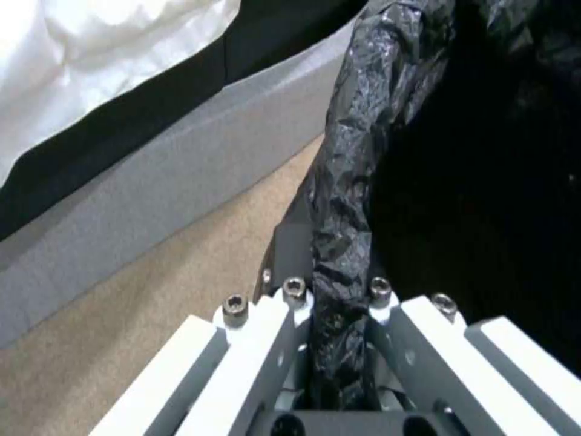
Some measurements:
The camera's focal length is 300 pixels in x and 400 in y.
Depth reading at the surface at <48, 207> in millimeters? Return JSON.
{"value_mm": 343}
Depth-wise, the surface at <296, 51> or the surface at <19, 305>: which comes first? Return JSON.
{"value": "surface at <19, 305>"}
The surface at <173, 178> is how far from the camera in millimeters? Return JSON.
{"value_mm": 499}
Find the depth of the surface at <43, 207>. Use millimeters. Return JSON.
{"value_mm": 337}
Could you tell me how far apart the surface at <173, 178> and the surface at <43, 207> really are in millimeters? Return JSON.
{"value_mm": 189}
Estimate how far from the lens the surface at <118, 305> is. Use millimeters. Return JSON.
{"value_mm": 491}
